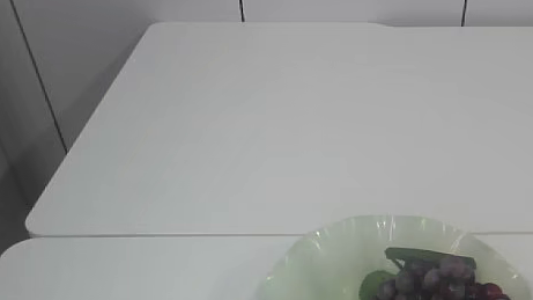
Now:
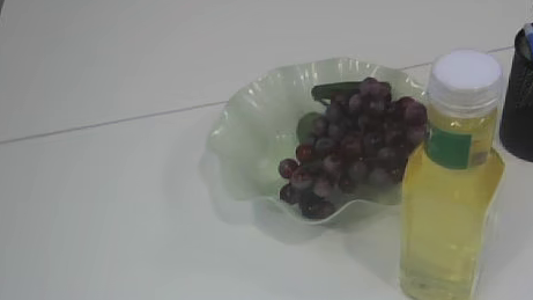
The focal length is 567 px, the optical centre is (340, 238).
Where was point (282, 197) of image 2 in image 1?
out of view
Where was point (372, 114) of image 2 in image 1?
[449, 297]
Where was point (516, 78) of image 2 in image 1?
out of view
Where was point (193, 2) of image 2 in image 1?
[286, 123]
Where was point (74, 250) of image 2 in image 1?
out of view
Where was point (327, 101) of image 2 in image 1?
[401, 263]
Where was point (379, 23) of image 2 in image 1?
[473, 178]
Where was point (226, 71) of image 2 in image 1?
[300, 200]
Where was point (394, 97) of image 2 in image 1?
[478, 279]
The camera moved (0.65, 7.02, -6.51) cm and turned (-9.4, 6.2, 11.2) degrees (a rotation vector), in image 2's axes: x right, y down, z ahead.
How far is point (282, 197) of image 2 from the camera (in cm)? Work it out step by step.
Match in image 1: out of view, so can't triangulate
Depth ~ 48.4 cm
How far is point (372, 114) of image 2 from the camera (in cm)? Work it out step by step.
Match in image 1: (449, 297)
Lens distortion: small
Corrected for the turn = (449, 297) rotated by (9.4, -6.2, -11.2) degrees = (387, 188)
Shift in y = 188 - 114 = 74 px
Pixels from centre = 188 - 238 = -50 px
Depth = (focal length * move down - pixels from centre * move ahead) / shift = (567 * 7.02 - (-50) * (-6.51)) / 74 = (3980.34 - 325.5) / 74 = 3654.84 / 74 = 49.4 cm
